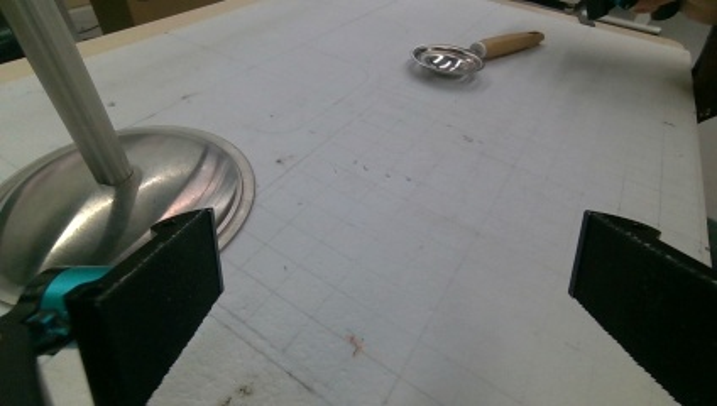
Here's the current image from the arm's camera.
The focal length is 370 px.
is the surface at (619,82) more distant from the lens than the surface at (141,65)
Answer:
Yep
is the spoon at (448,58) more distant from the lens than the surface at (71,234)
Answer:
Yep
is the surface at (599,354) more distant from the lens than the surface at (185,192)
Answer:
Nope
